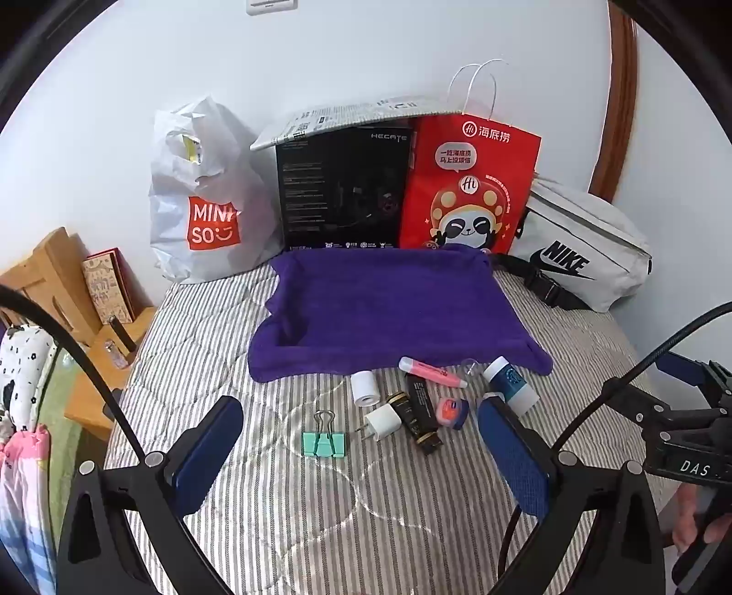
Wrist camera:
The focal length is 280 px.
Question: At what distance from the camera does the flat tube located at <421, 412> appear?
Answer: around 281 mm

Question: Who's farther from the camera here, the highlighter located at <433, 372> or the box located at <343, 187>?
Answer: the box

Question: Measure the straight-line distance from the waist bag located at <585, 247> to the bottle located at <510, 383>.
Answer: around 339 mm

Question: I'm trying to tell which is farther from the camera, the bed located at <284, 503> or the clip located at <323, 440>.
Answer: the clip

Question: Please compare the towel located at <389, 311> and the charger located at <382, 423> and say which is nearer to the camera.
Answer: the charger

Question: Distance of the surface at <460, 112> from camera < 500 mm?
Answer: yes

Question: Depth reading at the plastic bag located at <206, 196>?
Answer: around 308 mm

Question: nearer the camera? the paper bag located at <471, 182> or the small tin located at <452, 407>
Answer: the small tin

